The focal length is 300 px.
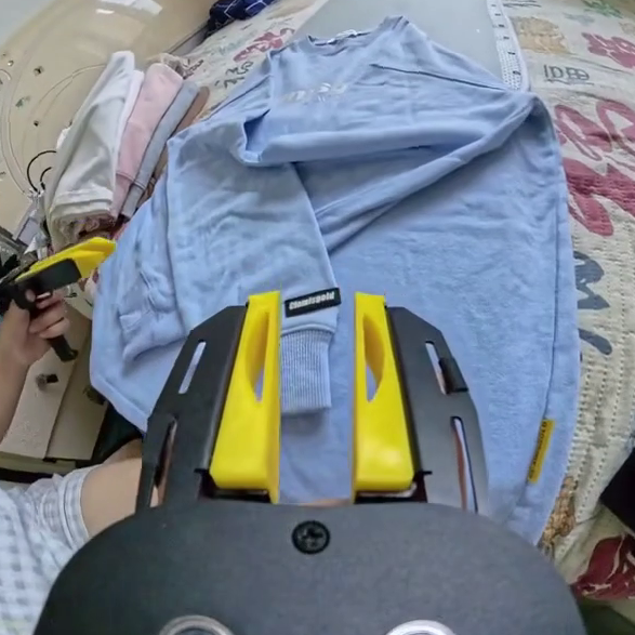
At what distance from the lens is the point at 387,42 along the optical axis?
391 millimetres

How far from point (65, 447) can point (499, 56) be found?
1.574 meters

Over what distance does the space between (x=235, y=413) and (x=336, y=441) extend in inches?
6.73

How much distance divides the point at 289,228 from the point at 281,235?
11 mm

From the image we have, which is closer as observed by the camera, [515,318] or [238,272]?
[515,318]

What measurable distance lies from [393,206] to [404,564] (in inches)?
11.12

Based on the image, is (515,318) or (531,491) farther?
(515,318)

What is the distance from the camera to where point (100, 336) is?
1.316 ft

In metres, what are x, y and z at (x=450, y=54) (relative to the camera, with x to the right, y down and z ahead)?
(0.197, -0.379, 0.318)

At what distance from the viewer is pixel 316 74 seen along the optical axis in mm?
430

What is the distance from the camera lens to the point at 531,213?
23.4 cm

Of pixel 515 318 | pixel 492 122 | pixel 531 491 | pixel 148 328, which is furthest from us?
pixel 148 328

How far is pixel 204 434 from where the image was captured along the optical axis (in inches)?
2.66

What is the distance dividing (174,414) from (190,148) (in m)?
0.570

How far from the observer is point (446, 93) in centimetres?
29.1

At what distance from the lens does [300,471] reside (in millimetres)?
227

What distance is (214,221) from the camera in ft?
1.222

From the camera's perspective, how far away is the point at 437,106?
289 mm

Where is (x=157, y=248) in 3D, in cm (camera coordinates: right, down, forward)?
(-24.0, -10.2, 41.3)

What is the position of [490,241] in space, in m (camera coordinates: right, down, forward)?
(0.147, -0.062, 0.229)

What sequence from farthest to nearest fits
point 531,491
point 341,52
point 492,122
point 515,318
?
1. point 341,52
2. point 492,122
3. point 515,318
4. point 531,491

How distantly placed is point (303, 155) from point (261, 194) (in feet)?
0.240

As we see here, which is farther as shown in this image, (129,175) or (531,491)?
(129,175)
